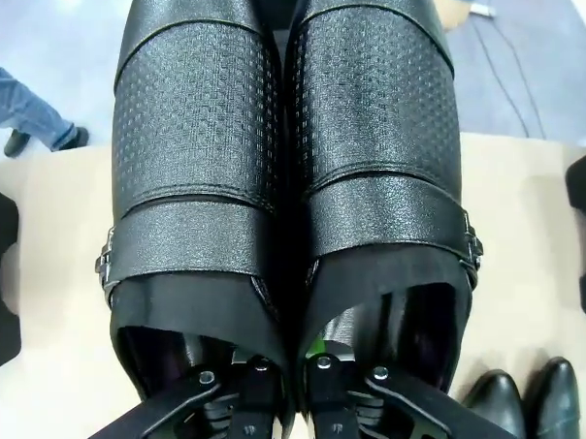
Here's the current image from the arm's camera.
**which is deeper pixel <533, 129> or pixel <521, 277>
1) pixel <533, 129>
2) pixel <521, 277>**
1)

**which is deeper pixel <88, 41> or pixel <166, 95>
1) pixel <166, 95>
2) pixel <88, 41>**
2)

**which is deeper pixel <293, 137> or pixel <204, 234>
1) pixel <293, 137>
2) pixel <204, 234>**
1)

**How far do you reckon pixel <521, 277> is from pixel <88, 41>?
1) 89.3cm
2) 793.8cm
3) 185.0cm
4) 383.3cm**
3)

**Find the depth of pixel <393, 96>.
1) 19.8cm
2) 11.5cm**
2)

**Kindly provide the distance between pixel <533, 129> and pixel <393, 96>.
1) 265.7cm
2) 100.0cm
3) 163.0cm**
3)

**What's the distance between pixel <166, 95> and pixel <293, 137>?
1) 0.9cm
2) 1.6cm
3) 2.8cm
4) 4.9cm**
4)

